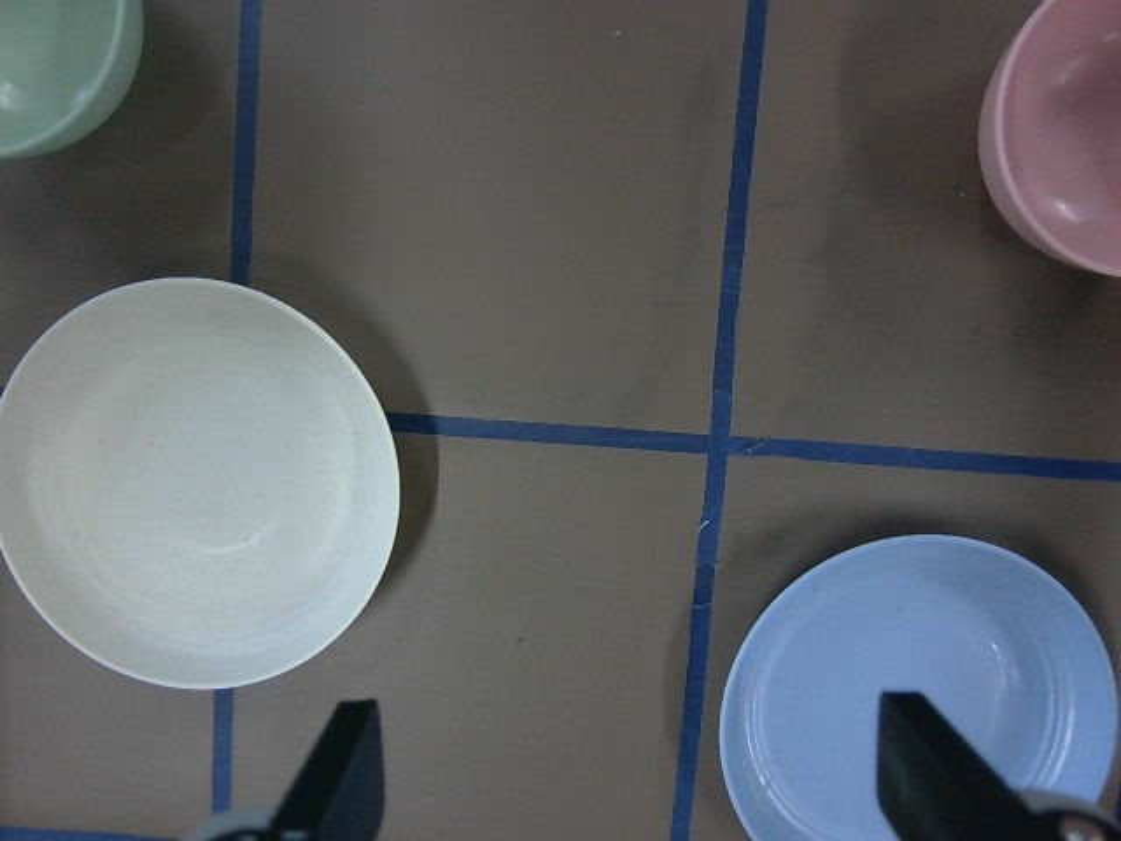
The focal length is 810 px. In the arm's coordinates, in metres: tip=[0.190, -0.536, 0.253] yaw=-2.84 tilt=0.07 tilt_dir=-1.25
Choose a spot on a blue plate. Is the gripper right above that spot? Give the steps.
Blue plate: pixel (955, 621)
Going straight down, the gripper lands at: (590, 512)
Gap right in the image ≈ 0.191 m
Gap up in the image ≈ -0.060 m
Image right, in the arm's axes = (cos(yaw), sin(yaw)) = (cos(-2.84), sin(-2.84)) = (-0.955, -0.297)
Image up, in the arm's axes = (-sin(yaw), cos(yaw)) = (0.297, -0.955)
Move = gap right * image right + gap up * image up = 0.191 * (-0.955, -0.297) + (-0.060) * (0.297, -0.955) = (-0.200, 0.001) m
New position = tip + move = (0.190, -0.536) + (-0.200, 0.001) = (-0.010, -0.535) m
Length of the move = sqrt((-0.200)^2 + 0.001^2) = 0.200 m
Lined up (within 0.02 m)? 0.200 >= 0.02, so no
